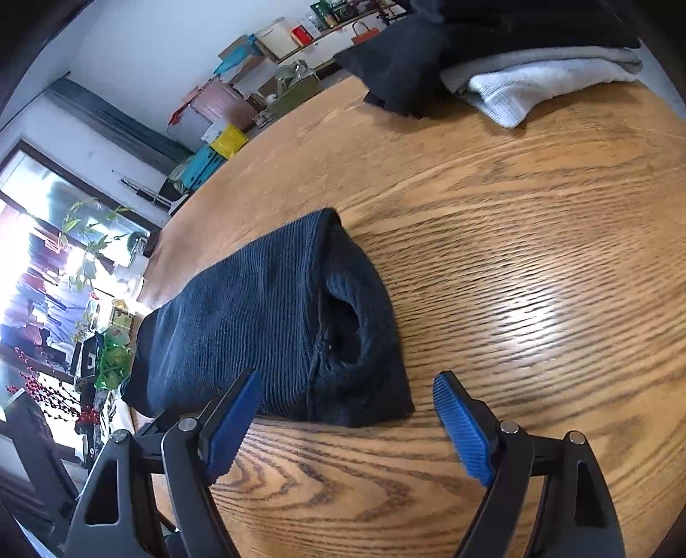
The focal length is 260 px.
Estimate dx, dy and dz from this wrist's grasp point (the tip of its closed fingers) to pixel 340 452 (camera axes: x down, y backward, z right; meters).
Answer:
(0.049, -0.002, -0.003)

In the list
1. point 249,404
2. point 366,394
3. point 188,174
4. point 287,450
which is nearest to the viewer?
point 249,404

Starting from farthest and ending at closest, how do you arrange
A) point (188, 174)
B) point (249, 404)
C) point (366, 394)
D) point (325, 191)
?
point (188, 174) > point (325, 191) > point (366, 394) > point (249, 404)

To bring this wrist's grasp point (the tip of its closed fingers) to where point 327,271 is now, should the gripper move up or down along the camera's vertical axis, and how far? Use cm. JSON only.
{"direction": "up", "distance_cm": 5.1}

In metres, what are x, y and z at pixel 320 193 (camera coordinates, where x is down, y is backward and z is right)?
(-0.096, -0.226, -0.022)

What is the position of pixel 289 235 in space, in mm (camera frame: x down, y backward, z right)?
(-41, -165, -35)

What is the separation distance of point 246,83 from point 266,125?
0.42m

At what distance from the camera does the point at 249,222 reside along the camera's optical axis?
283 mm

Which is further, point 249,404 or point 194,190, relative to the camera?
point 194,190

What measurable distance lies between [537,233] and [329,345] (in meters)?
0.12

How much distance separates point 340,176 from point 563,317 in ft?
0.67

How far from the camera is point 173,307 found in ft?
0.81

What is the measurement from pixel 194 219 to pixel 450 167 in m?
0.47

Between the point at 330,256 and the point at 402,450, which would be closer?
the point at 402,450

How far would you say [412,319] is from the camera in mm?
137

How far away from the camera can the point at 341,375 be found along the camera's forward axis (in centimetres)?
11.6

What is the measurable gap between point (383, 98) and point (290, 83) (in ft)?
5.98

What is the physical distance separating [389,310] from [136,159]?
293.5 cm

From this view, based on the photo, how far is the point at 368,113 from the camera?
246 mm

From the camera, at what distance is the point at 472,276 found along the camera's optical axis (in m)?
0.13

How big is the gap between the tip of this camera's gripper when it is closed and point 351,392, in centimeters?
1.3

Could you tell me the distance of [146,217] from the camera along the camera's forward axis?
6.116 feet

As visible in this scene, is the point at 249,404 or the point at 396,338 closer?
the point at 249,404

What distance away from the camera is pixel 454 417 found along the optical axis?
8.3cm

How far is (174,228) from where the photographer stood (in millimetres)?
538

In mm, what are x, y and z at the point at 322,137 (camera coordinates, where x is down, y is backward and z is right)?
(-193, -273, -27)

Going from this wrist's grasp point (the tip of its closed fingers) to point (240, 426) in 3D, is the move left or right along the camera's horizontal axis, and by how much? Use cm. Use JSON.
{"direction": "left", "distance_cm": 3.9}
